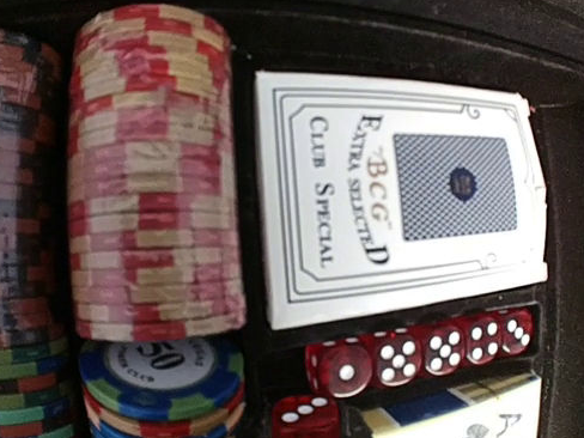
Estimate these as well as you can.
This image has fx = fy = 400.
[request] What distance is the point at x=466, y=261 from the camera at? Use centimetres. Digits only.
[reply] 10.5
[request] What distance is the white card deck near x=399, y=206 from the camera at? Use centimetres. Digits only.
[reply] 10.2
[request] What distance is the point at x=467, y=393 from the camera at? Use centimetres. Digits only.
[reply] 11.3
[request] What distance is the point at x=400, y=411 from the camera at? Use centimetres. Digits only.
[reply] 10.7
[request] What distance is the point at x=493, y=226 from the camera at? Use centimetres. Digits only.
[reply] 10.7
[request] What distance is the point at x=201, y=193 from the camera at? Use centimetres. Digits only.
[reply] 7.7
